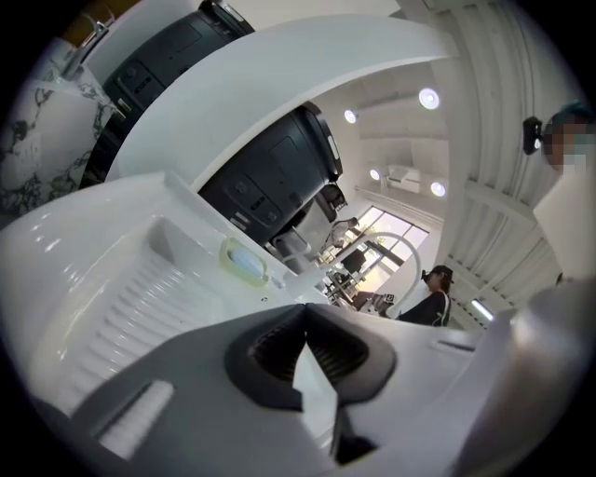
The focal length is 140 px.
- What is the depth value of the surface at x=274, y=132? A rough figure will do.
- roughly 19 inches
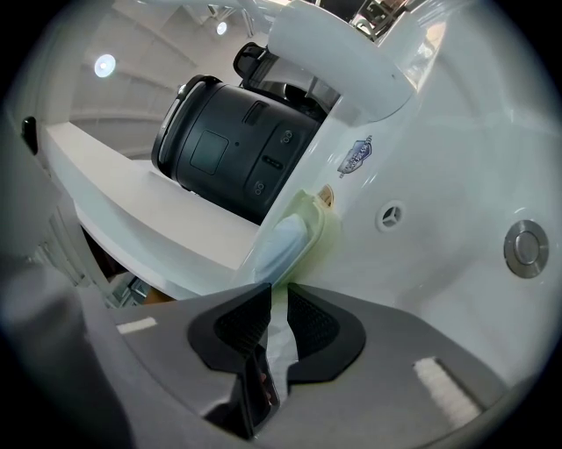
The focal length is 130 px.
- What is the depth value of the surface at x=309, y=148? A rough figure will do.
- roughly 6 inches
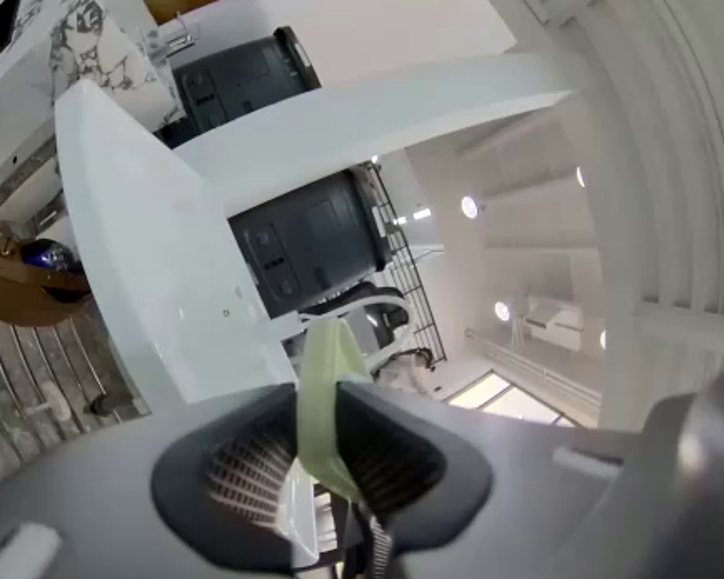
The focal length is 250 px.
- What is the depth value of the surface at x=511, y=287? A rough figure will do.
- roughly 237 inches
